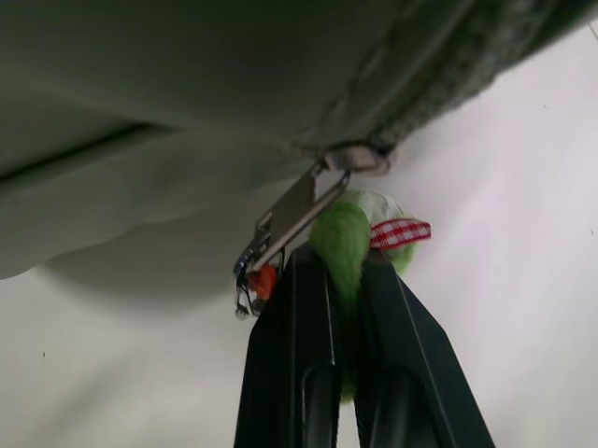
If you stretched a string from the green plush keychain located at (337,237) straight to the point at (366,323), how long would it be? (in inches) Leave out the unit. -> 0.7
Camera distance of the green plush keychain located at (337,237)? (in inches) Leave out the unit. -> 3.0
Could you estimate how far the point at (297,267) is from the camera? (in inches) Leave out the unit. -> 2.8
Less than 4 in from the camera: is that where the point at (366,323) is? Reply YES or NO. -> YES
2 in: is the point at (335,221) farther than that from the camera? Reply YES or NO. -> YES
Please compute the straight-line distance between the point at (335,221) and the point at (360,219). (in inches) Leave out the unit. -> 0.2
Work out how far the point at (350,334) is from the camera's viewpoint. (in inches) Leave out the unit. -> 2.6
